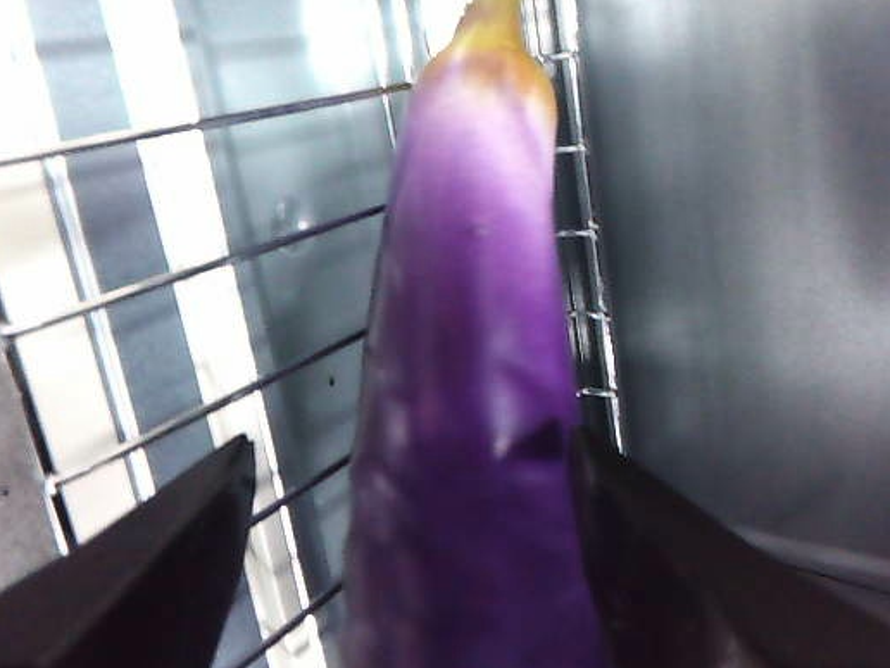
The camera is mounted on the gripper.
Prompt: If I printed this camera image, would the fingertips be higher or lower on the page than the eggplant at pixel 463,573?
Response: higher

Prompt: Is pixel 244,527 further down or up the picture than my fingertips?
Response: down

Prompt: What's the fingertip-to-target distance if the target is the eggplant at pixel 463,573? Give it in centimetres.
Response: 1.8

